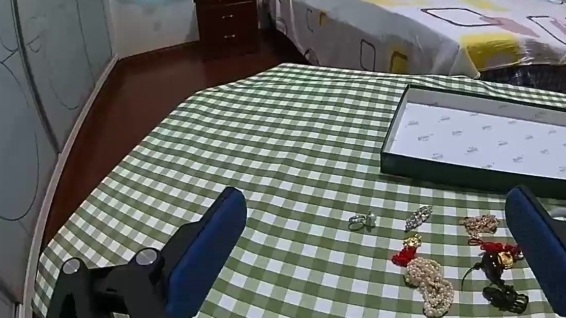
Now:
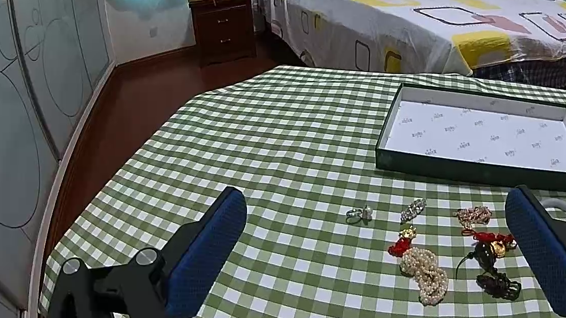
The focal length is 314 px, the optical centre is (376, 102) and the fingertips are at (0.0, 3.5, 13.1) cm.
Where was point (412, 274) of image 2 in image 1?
[416, 284]
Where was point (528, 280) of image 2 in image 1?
[536, 293]
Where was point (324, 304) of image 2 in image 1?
[324, 314]
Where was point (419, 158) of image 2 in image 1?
[425, 163]
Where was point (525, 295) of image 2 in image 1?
[532, 309]
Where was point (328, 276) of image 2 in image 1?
[328, 285]
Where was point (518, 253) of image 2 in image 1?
[525, 264]
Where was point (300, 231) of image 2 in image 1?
[300, 237]
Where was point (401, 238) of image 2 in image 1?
[405, 247]
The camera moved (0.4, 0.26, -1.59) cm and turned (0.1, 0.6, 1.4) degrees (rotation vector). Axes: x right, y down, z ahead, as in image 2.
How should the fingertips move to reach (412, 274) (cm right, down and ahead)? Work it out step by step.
Same point in image 1: (416, 284)
Lens distortion: too large to triangulate
Depth by eye ≈ 27.2 cm
Right of the camera ≈ 3.4 cm
Down from the camera ≈ 16.8 cm
Offset = (right, down, depth) − fingertips = (3.4, 16.8, 27.2) − (0.0, 3.5, 13.1) = (3.4, 13.3, 14.1) cm
Would closing now pinch that exact spot? no
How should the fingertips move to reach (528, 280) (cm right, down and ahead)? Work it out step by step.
Same point in image 1: (536, 293)
Lens distortion: too large to triangulate
Depth by eye ≈ 25.5 cm
Right of the camera ≈ 15.5 cm
Down from the camera ≈ 18.3 cm
Offset = (right, down, depth) − fingertips = (15.5, 18.3, 25.5) − (0.0, 3.5, 13.1) = (15.5, 14.8, 12.4) cm
Would closing now pinch that exact spot? no
